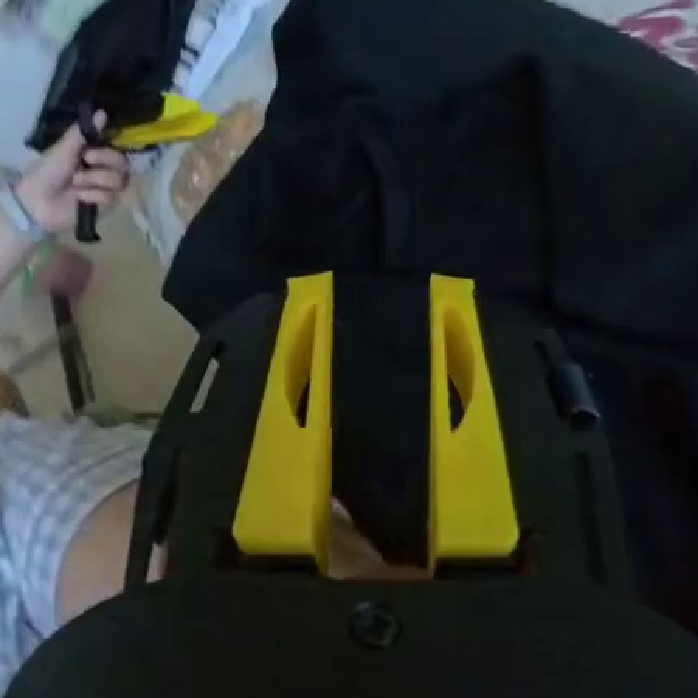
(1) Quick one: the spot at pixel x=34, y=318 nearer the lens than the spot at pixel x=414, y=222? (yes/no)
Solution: No
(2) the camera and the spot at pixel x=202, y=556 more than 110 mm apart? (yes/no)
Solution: No
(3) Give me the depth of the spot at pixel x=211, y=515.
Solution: 68 mm
